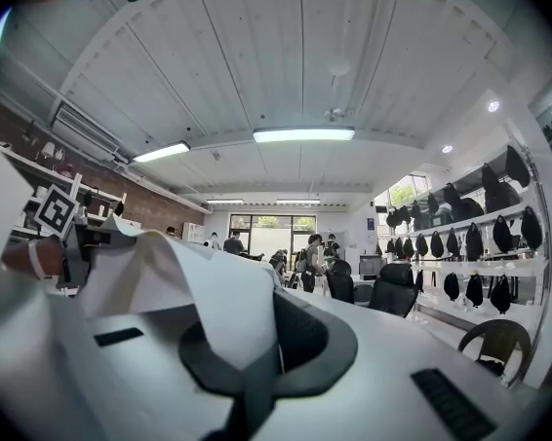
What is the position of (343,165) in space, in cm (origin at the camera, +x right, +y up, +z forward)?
(132.1, 108.0, 261.6)

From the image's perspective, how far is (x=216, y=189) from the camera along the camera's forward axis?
12.763 ft

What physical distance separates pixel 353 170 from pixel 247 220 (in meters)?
3.626

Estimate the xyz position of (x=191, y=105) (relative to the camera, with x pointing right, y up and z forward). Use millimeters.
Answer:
(-1059, 1442, 1407)

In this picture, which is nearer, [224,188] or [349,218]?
[224,188]

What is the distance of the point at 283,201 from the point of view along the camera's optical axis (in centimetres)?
401.9

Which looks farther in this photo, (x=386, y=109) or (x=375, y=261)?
(x=375, y=261)

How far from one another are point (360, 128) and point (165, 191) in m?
4.644

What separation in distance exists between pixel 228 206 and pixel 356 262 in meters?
4.767

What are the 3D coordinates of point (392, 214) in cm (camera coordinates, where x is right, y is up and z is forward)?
(172.6, 8.1, 185.0)

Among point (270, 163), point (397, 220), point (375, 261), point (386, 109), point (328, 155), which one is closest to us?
point (386, 109)

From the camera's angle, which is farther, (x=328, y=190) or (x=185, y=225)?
(x=185, y=225)

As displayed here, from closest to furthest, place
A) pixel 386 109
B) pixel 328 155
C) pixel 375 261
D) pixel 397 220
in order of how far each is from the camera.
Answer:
1. pixel 386 109
2. pixel 397 220
3. pixel 328 155
4. pixel 375 261

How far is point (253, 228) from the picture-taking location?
5120 millimetres

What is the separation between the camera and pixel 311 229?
490.9 cm

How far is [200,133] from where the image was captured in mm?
1936

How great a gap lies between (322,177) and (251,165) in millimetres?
1605

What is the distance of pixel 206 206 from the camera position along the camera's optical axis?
4989 mm

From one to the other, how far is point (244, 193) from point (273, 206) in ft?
4.764

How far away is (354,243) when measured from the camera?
4.575 metres

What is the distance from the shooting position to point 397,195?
5159 mm

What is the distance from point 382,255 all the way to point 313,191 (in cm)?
362.4

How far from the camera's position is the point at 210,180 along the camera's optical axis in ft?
11.670
